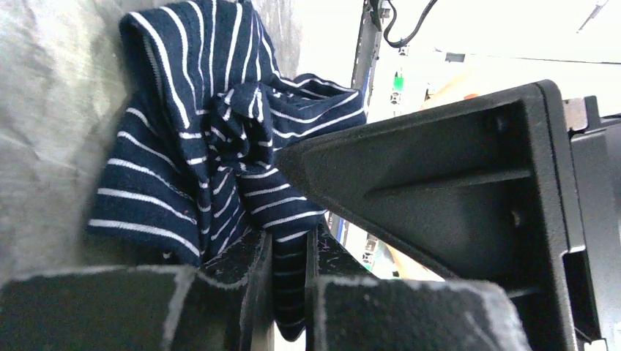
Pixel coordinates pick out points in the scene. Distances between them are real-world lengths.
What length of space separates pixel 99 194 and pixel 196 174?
23 millimetres

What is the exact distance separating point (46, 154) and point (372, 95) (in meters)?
0.408

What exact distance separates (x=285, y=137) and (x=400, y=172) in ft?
0.132

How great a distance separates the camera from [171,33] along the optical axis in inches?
2.80

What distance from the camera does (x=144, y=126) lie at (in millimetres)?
75

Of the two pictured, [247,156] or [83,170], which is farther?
[247,156]

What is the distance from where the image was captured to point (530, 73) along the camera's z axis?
2.237 metres

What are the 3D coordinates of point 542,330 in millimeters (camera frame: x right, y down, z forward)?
(75, 50, 101)

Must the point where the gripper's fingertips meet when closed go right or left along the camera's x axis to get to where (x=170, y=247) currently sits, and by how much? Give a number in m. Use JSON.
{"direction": "left", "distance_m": 0.028}

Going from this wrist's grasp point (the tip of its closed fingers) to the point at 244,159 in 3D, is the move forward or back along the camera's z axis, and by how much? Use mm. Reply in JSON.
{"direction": "back", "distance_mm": 46}

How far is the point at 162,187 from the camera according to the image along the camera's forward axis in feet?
0.256

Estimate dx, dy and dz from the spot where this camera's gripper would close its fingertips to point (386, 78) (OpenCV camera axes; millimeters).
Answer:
(151, -204, 446)

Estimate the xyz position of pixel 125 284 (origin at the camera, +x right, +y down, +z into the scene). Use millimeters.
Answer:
(-20, 11, 33)

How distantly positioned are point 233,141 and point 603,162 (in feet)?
0.362

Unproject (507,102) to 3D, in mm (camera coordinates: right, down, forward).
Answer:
(54, -21, 86)

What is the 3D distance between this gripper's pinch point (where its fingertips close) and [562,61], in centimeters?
285.0

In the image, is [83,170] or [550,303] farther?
[550,303]

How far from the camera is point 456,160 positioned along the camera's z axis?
10.1cm

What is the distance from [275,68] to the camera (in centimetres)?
12.3

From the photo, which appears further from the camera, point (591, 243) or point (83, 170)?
point (591, 243)

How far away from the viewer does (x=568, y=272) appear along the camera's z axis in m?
0.106

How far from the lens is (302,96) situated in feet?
0.427

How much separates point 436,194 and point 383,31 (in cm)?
35.0

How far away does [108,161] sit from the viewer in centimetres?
6.9

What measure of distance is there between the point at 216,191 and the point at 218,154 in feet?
0.037
